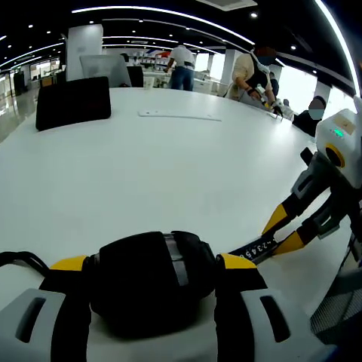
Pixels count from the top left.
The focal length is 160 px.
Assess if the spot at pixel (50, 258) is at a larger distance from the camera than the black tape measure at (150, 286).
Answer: yes
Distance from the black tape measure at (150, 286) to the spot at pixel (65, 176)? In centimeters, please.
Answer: approximately 22 centimetres
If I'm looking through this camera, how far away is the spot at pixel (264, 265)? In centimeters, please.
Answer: approximately 16 centimetres
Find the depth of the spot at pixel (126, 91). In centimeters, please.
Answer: approximately 75 centimetres
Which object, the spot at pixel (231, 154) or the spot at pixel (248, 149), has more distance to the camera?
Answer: the spot at pixel (248, 149)
